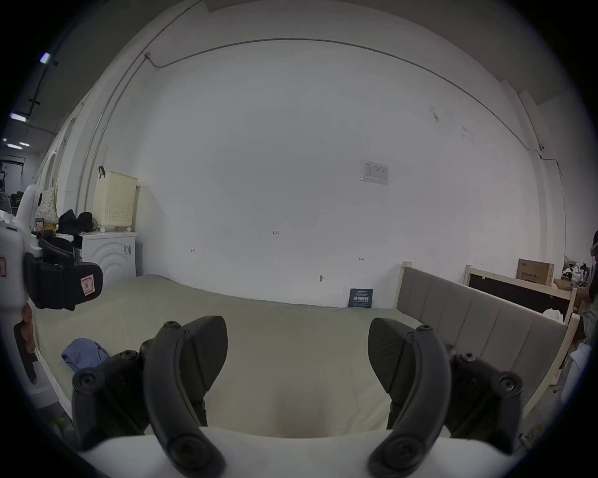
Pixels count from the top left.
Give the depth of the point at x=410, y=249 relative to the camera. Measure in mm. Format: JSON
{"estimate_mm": 1161}
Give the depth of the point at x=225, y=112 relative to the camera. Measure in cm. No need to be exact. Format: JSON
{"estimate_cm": 116}
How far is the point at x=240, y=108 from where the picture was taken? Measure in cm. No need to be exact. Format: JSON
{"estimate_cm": 115}
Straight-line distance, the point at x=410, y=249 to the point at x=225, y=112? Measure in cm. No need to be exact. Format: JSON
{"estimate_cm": 185}
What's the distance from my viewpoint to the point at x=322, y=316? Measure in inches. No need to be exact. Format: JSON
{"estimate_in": 38}
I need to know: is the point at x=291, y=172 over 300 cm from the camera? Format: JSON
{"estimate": false}
